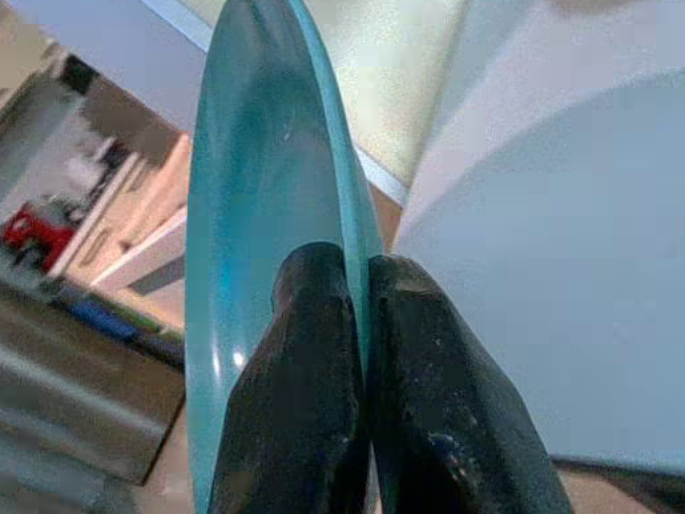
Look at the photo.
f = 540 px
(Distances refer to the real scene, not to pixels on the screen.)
How far from point (412, 73) is point (397, 386)? 0.384 m
Along the viewing direction, how far away is point (216, 270)? 0.247 m
Which of these is closer to the viewer: point (488, 167) or point (418, 129)? point (488, 167)
Give the depth of point (644, 289) relative to the camera. 0.187 m
Judging from the image, how far is point (488, 167) from point (644, 289)? 0.130 m
